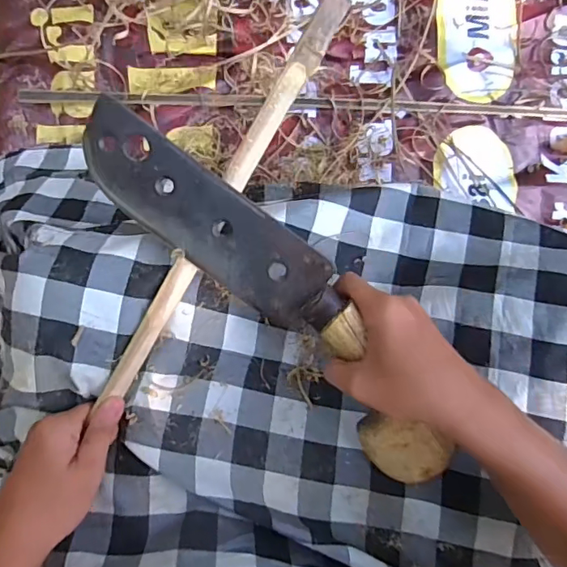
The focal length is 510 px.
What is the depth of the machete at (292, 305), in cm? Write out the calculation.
Edge pixels: (94, 105), (450, 463)
True span ≈ 39.2 cm
Span in pixels = √((450 − 94)² + (463 − 105)²) = 505 px
Depth = focal length × true span / span in pixels = 510 × 39.2 / 505 = 39.6 cm
